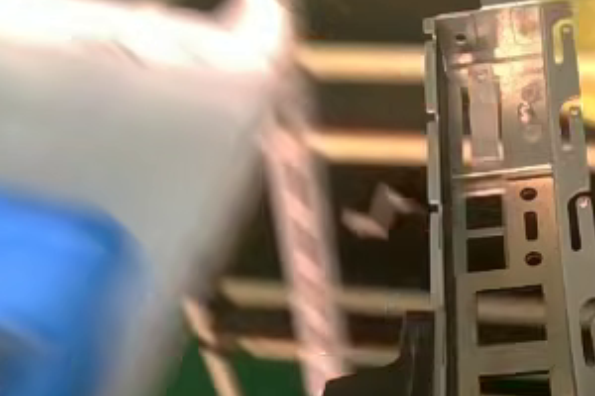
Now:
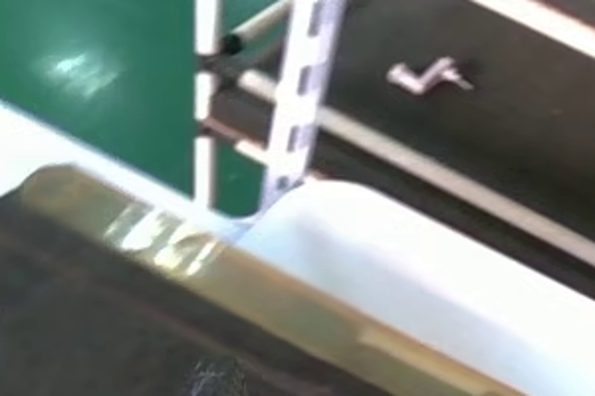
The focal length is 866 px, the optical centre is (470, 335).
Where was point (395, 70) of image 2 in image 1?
[347, 218]
